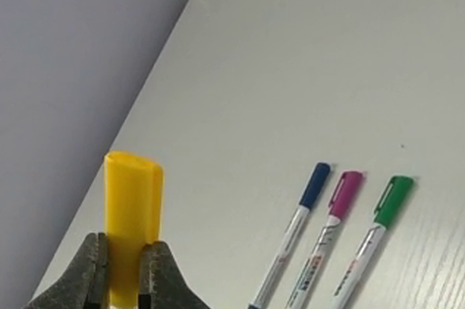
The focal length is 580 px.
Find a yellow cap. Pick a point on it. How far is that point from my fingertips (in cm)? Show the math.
Where the fingertips would meet: at (144, 245), depth ≈ 14.9 cm
Yellow cap: at (132, 207), depth ≈ 14.0 cm
Forward = object depth - fingertip depth = 14.0 - 14.9 = -0.9 cm
Right of the fingertips ≈ -0.3 cm
Down from the fingertips ≈ -1.0 cm
Total distance = √(forward² + right² + down²) = √((-0.9)² + (-0.3)² + (-1.0)²) = 1.4 cm
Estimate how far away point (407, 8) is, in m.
0.522
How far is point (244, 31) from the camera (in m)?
0.720
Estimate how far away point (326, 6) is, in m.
0.615
